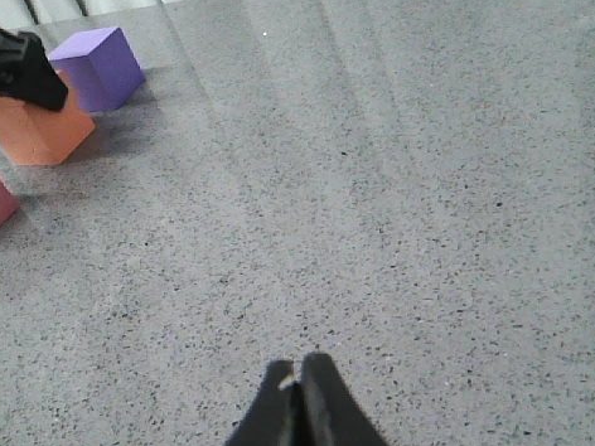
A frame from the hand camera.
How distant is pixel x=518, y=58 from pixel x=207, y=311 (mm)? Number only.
303
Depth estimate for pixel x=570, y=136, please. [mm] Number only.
386
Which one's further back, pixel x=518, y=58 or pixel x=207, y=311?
pixel x=518, y=58
